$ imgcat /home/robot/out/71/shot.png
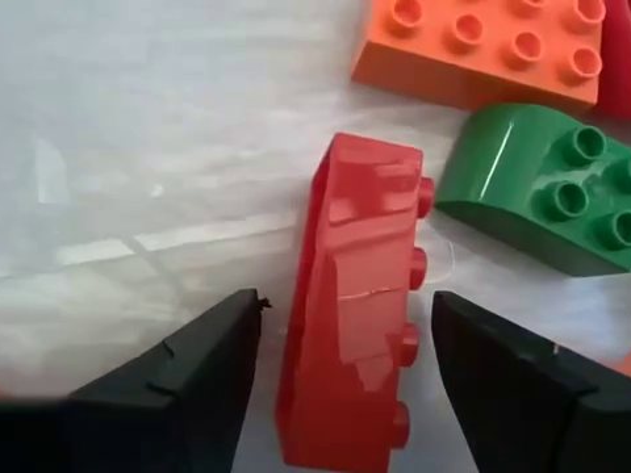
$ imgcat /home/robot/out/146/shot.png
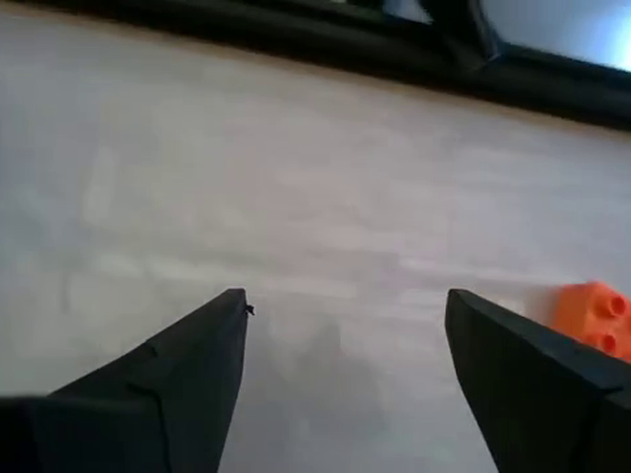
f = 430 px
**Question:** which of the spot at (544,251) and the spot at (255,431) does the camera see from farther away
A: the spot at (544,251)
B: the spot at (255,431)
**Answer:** A

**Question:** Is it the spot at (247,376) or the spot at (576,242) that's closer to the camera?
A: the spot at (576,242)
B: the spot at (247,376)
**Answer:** B

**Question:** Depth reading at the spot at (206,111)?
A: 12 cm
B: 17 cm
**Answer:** B

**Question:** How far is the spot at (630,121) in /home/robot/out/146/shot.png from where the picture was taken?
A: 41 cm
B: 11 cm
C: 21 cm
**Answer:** C

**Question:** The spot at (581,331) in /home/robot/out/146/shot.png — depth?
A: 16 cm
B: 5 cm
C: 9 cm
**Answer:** A

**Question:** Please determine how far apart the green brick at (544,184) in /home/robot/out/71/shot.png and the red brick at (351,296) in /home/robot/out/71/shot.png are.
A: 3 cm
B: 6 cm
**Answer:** B

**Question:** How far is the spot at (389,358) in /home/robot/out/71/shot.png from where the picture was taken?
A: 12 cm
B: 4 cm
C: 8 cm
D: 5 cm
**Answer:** C

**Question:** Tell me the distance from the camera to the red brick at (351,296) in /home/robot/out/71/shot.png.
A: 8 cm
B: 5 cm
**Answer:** A

